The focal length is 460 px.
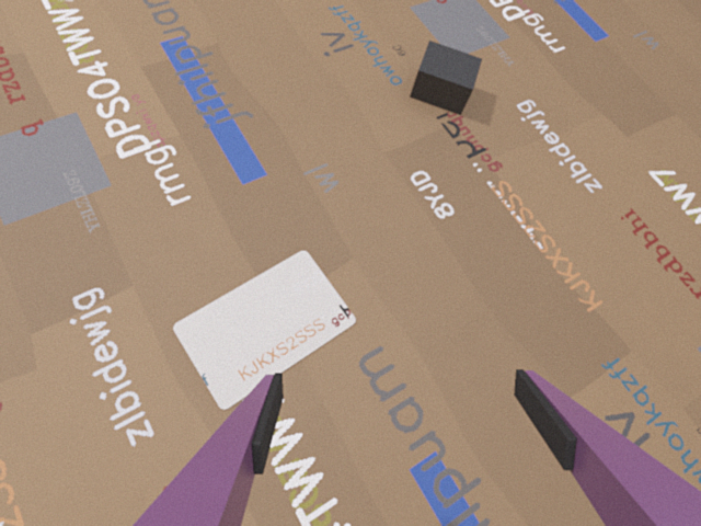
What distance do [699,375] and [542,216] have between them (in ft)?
0.432

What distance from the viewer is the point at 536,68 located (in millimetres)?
370

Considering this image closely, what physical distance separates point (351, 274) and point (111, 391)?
141mm

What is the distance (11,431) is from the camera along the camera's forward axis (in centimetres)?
22.1

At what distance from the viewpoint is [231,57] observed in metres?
0.333

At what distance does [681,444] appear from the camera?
261 mm

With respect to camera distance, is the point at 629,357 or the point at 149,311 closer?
the point at 149,311

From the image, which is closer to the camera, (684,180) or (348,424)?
(348,424)

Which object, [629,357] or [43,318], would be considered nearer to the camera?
[43,318]

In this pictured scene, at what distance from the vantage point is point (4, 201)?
26.7cm

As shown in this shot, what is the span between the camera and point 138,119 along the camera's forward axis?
302 millimetres

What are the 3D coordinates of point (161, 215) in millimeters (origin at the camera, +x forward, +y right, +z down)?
(276, -112, -28)

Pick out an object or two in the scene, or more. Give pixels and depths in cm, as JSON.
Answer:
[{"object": "block", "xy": [446, 78], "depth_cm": 31.7}, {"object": "card", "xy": [263, 327], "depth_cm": 25.6}]

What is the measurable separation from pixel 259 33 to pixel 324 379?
0.849 feet

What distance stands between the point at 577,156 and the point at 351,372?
0.231 m

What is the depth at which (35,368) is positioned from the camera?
23.4 cm

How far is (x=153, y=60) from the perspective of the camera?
323 mm

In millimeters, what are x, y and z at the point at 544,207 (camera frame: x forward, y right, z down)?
(315, 132, -38)
